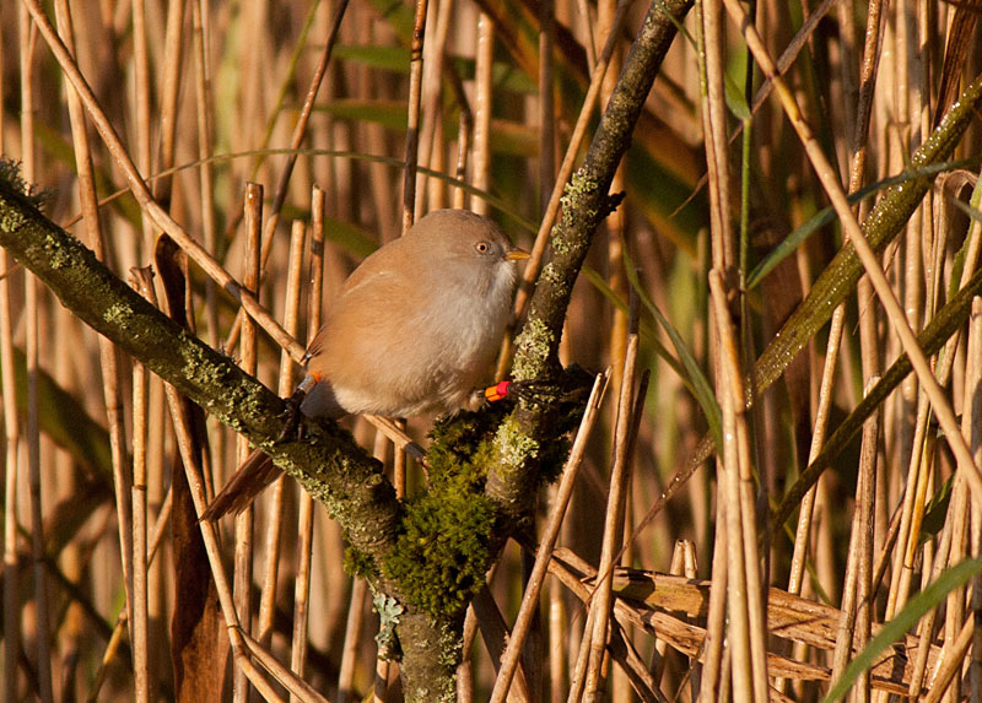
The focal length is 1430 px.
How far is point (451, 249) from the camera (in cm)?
45.5
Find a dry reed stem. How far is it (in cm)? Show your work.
Position in the image: (243, 444)
Edges: (239, 702), (254, 183)
Span in the image = √((254 - 239)² + (702 - 183)²) = 519 px
Actual span ≈ 15.9 cm
Depth = focal length × actual span / span in the image = 1430 × 15.9 / 519 = 43.8 cm
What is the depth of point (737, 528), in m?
0.31
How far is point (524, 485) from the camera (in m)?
0.38
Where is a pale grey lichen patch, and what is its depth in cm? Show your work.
Position in the image: (387, 622)
Edges: (384, 594), (388, 658)
Span in the image = √((388 - 384)² + (658 - 594)²) = 64 px
Actual span ≈ 1.8 cm
Depth = focal length × actual span / span in the image = 1430 × 1.8 / 64 = 40.2 cm
